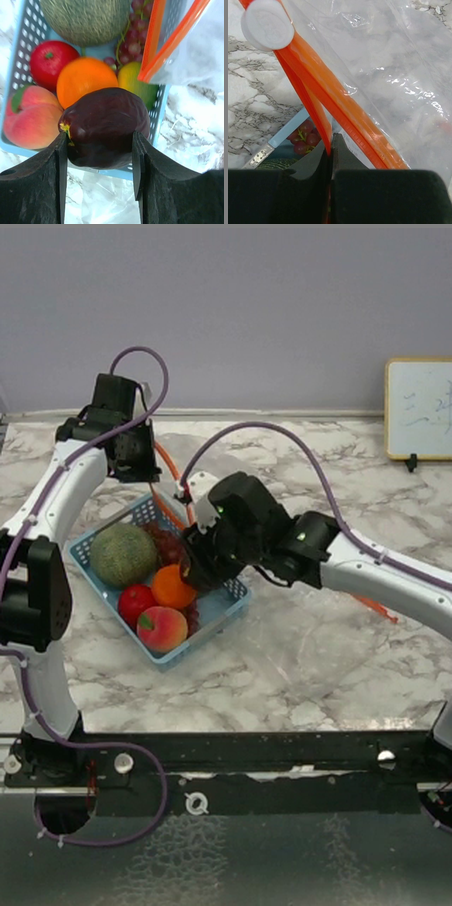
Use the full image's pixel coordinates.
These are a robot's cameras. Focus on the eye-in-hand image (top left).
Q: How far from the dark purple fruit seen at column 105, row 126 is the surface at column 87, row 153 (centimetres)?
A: 2.3 cm or so.
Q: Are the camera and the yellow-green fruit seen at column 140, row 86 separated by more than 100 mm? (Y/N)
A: Y
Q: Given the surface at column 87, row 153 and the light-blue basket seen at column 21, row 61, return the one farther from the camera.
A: the light-blue basket seen at column 21, row 61
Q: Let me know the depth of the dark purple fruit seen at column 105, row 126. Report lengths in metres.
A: I'd estimate 0.130 m.
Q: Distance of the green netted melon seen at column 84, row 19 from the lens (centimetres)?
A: Its depth is about 21.6 cm.
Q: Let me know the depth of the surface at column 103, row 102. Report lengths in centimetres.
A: Maybe 13.6 cm.
